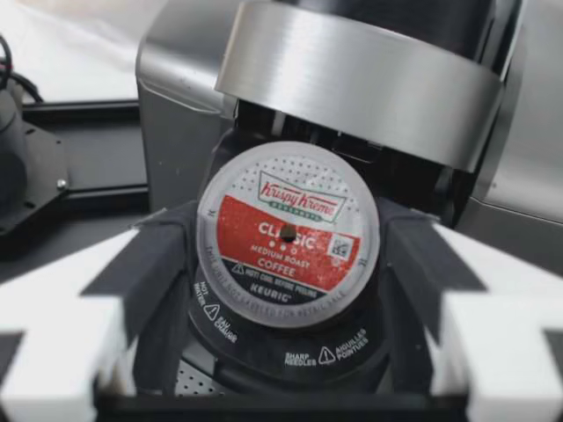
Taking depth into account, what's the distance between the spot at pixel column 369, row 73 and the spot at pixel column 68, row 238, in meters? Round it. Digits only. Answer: 0.48
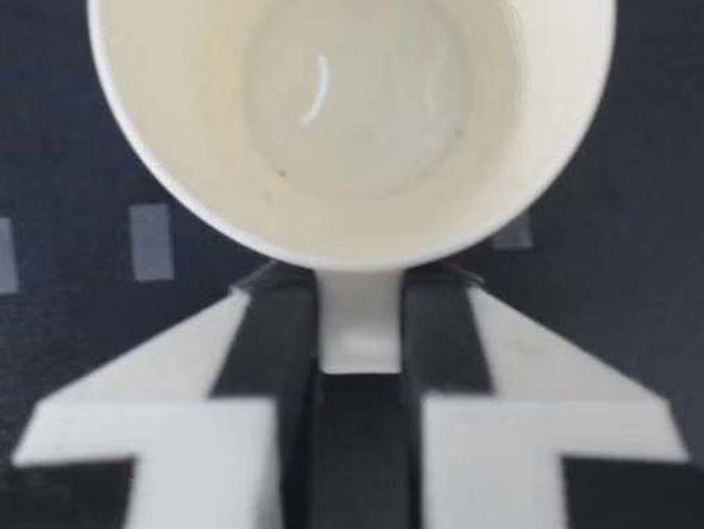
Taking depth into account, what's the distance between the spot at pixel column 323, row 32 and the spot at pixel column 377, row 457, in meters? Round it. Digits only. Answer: 0.11
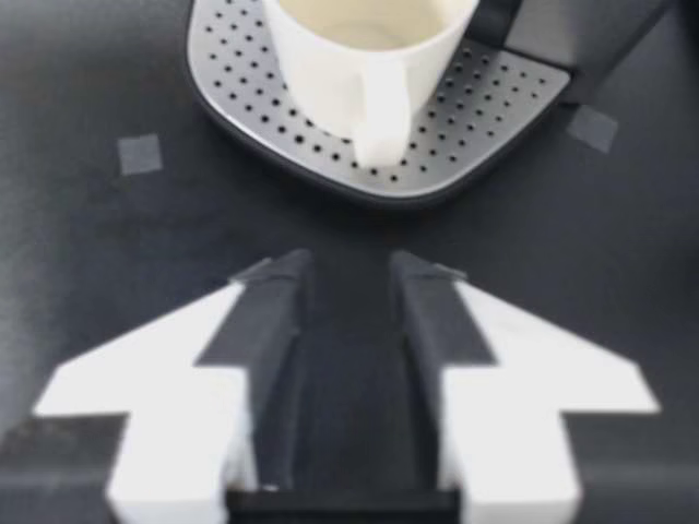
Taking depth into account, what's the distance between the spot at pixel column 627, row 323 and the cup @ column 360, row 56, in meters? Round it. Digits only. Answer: 0.19
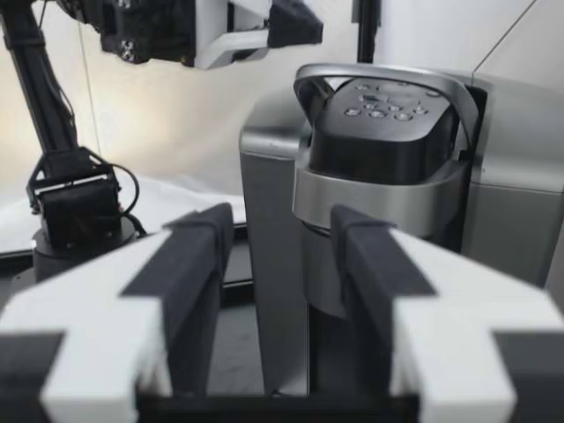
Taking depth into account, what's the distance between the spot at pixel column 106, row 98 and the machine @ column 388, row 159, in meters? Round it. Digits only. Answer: 0.84
